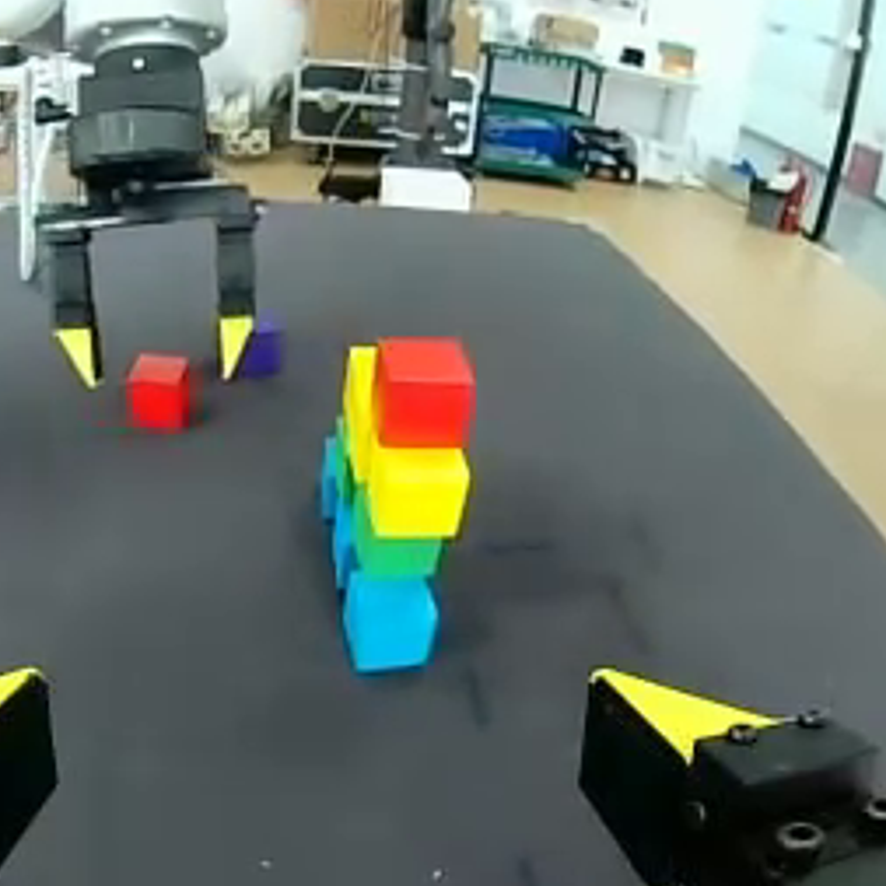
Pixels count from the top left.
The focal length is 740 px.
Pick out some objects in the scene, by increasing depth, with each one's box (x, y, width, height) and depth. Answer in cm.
red cube: [375, 340, 98, 108], 25.1 cm
yellow cube: [364, 445, 105, 94], 26.1 cm
blue cube: [343, 567, 95, 105], 27.8 cm
green cube: [354, 497, 91, 81], 28.2 cm
yellow cube: [343, 347, 35, 136], 30.7 cm
red cube: [126, 354, 67, 77], 40.7 cm
purple cube: [235, 319, 49, 59], 47.1 cm
cardboard box: [532, 11, 67, 42], 402.4 cm

